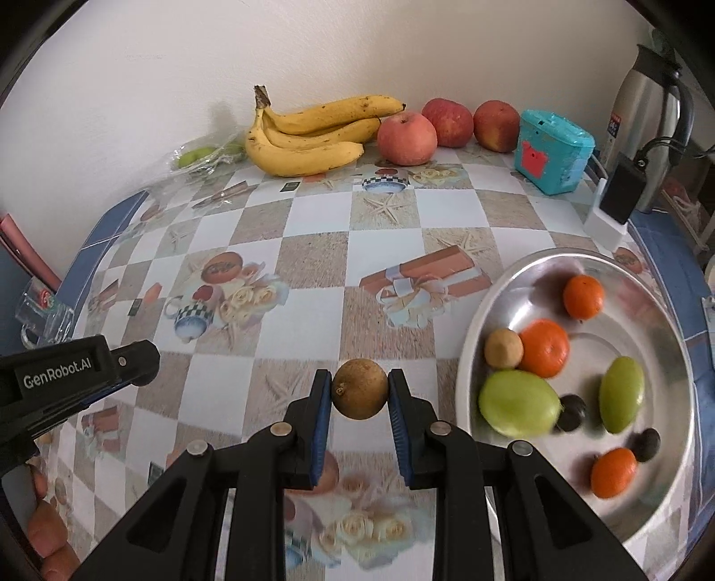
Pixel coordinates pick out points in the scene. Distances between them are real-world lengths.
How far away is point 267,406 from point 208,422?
0.052 m

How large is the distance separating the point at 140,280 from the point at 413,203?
34.3 centimetres

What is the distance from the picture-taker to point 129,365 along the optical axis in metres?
0.109

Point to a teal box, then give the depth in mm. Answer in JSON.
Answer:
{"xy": [552, 152], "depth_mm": 200}

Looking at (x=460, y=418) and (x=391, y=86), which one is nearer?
(x=460, y=418)

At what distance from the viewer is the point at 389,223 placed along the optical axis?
0.801 ft

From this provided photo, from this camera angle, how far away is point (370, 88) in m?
0.318

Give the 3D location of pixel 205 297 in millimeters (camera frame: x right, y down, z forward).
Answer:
(-145, -10, 236)

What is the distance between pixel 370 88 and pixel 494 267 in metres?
0.333

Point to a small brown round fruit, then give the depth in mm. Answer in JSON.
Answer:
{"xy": [360, 389], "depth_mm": 104}

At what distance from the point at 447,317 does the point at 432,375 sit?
1.78 inches

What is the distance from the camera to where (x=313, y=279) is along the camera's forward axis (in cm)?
22.5

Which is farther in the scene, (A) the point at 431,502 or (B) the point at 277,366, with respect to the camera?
(B) the point at 277,366

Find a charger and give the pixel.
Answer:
(619, 201)

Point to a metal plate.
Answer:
[670,339]

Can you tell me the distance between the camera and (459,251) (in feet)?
0.710

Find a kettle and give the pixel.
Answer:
[648, 103]

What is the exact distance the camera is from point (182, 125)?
0.354 m

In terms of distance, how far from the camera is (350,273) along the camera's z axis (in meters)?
0.222

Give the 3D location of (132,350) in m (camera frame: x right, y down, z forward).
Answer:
(-0.129, 0.024, 0.117)

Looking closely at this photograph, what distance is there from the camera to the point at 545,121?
18.8cm

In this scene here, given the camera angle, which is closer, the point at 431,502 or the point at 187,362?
the point at 431,502
